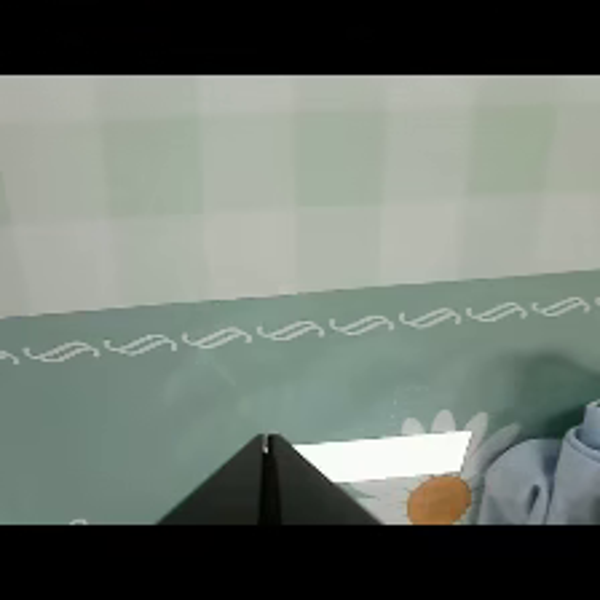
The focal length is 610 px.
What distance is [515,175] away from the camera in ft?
1.015

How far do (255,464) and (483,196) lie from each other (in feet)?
0.694

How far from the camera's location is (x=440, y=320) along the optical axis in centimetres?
33.3

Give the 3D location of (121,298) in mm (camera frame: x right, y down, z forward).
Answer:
(-66, -17, 294)

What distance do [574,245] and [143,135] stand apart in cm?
23.2

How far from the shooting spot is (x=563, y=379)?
1.197ft

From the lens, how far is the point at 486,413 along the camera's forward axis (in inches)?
14.30

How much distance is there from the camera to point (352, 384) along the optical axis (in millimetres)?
338

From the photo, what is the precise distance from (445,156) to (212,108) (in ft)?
0.379

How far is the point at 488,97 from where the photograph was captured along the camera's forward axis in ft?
0.957

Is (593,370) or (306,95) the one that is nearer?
(306,95)

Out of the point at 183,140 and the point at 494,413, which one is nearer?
the point at 183,140

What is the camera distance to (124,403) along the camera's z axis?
1.032 feet

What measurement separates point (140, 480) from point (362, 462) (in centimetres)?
12.8

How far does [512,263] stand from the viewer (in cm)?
32.8

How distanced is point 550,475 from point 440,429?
0.246 ft

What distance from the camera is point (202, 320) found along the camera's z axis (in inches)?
12.03

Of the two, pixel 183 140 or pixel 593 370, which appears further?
pixel 593 370

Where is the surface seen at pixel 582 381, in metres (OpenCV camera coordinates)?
(0.193, 0.029, 0.369)

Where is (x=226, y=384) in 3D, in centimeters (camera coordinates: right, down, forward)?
(-1.8, 2.7, 32.2)

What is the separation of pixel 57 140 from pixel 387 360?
0.198 m
